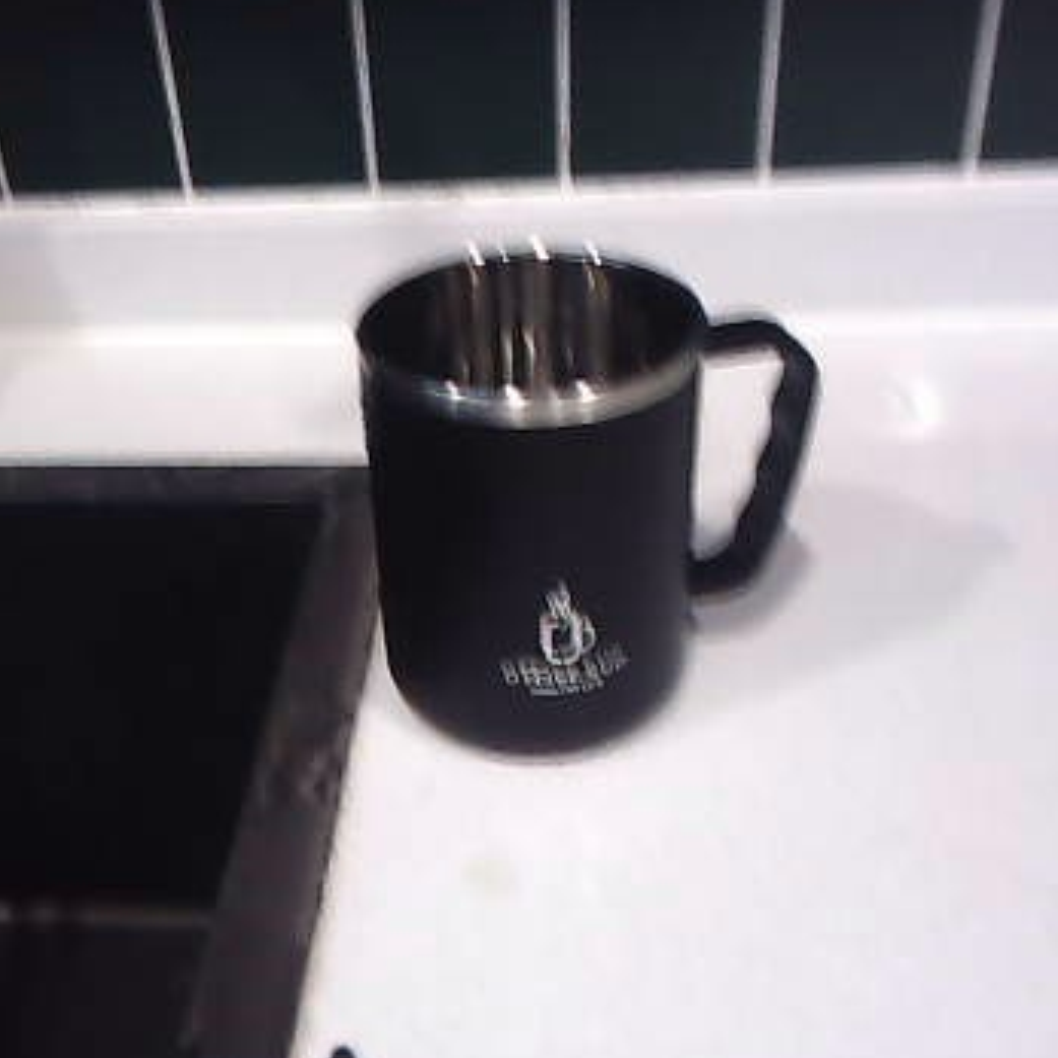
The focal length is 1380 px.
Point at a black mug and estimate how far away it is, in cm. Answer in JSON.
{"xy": [586, 574], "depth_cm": 32.8}
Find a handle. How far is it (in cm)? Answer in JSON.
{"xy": [748, 336], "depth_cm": 34.4}
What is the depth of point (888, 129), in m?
0.53
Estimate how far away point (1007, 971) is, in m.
0.30
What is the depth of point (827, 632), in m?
0.40
